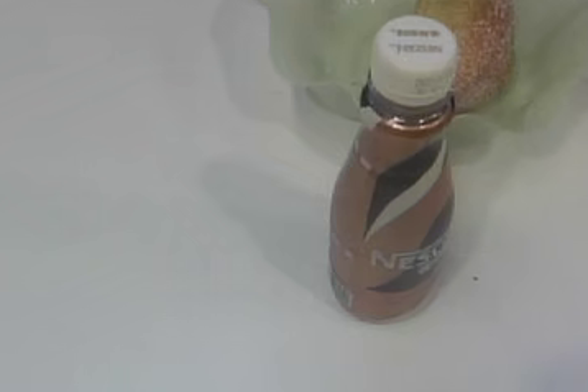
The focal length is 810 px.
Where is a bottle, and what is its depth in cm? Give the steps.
Pixel: (393, 191)
Endpoints: (349, 158), (450, 180)
Span in the image = sqrt((450 - 349)**2 + (180 - 158)**2) = 103 px
Physical span ~ 4.5 cm
Depth = focal length * physical span / span in the image = 810 * 4.5 / 103 = 35.4 cm
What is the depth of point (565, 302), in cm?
43.9
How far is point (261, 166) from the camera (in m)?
0.478
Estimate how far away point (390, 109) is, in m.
0.312
